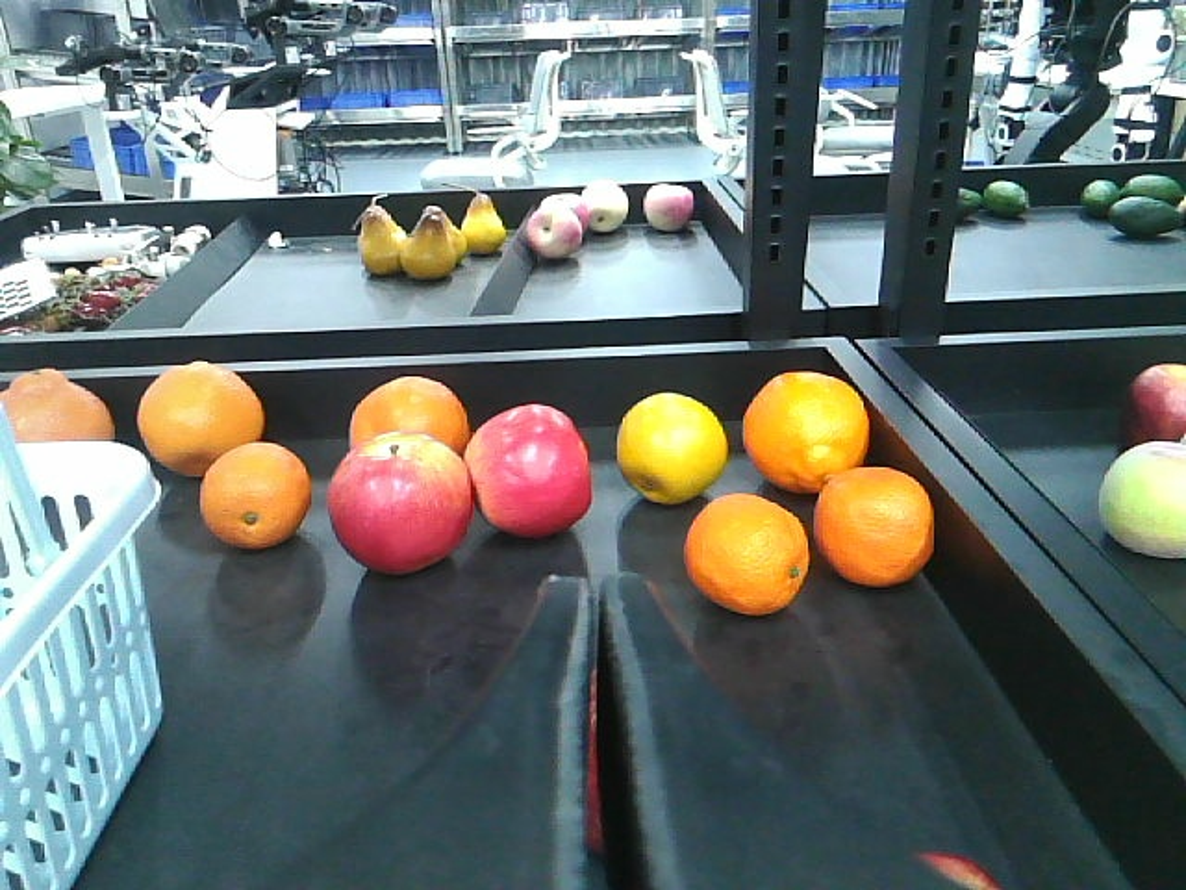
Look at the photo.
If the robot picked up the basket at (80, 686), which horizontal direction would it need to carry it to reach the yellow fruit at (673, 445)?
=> right
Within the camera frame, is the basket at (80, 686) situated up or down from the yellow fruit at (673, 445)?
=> down
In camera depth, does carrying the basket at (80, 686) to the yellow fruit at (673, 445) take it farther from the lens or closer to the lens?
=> farther
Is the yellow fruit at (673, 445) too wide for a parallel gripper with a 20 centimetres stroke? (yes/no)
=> no
